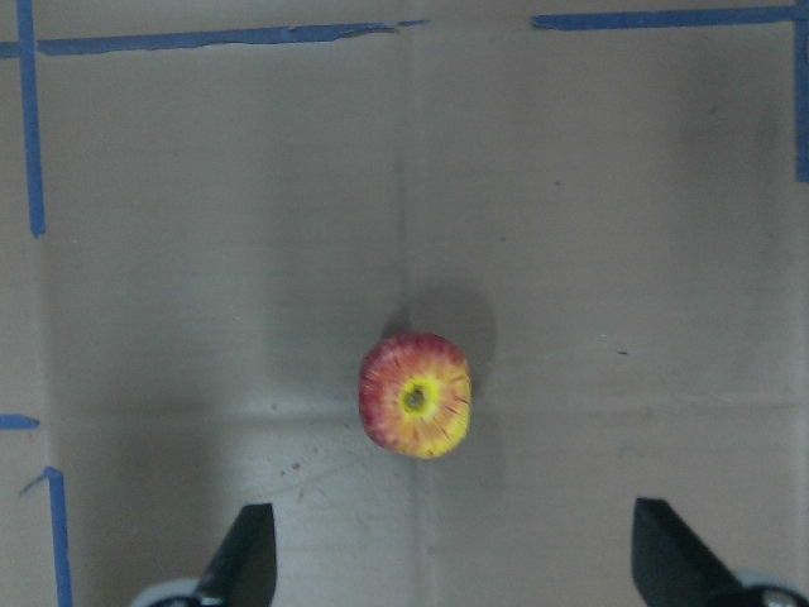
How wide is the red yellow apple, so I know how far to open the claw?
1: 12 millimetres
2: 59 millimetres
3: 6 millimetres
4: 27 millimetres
2
